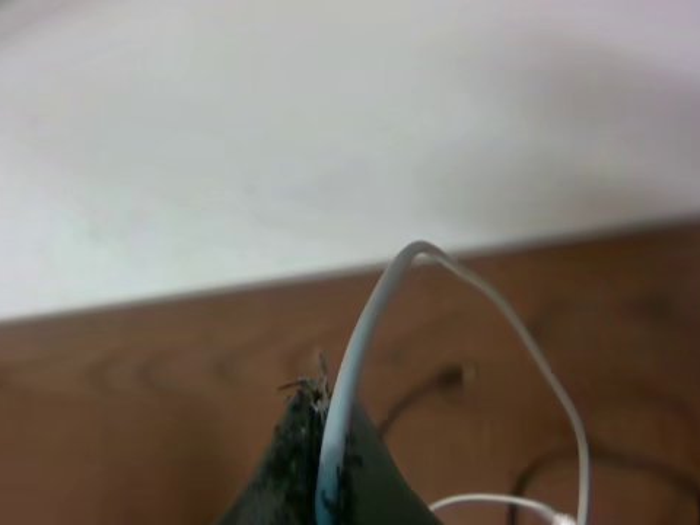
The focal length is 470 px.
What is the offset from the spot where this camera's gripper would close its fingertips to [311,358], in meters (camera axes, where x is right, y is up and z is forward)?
(-0.034, -0.067, 0.405)

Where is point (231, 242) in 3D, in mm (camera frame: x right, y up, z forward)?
(-128, 21, 501)

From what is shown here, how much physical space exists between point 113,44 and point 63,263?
35.0 cm

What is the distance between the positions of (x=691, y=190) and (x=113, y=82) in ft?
1.546

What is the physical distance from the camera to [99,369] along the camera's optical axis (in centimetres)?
59.5

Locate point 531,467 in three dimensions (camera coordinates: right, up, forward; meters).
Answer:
(0.142, -0.162, 0.384)

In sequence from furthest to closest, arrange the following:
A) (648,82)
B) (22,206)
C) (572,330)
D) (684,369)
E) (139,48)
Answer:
(22,206), (572,330), (684,369), (648,82), (139,48)

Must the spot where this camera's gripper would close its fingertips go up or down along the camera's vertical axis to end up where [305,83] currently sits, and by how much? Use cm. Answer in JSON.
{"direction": "up", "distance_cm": 15.9}

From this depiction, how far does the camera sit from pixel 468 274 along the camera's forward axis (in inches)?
19.04

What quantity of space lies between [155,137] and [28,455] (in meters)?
0.468

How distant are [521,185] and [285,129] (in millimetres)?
206

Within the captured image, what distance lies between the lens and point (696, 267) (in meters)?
0.418

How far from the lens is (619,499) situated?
35.7cm

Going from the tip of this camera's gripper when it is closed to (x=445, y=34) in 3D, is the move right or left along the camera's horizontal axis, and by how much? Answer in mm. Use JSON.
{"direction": "right", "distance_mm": 66}

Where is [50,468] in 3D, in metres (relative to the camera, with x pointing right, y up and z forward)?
(-0.363, -0.250, 0.543)

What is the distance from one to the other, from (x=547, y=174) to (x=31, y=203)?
1.603ft

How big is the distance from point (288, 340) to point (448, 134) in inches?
11.00

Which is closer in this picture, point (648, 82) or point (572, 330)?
point (648, 82)

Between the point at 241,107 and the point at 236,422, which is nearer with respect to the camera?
the point at 241,107

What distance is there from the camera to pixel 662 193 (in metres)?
0.421

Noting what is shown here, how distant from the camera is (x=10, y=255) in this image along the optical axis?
0.545m

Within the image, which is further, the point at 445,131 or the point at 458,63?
the point at 445,131

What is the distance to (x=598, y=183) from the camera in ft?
1.348

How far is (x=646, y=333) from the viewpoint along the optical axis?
1.331 ft

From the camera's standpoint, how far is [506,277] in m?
0.471

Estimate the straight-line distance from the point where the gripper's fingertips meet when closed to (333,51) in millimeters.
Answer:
273

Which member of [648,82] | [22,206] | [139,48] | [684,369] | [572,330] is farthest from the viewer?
[22,206]
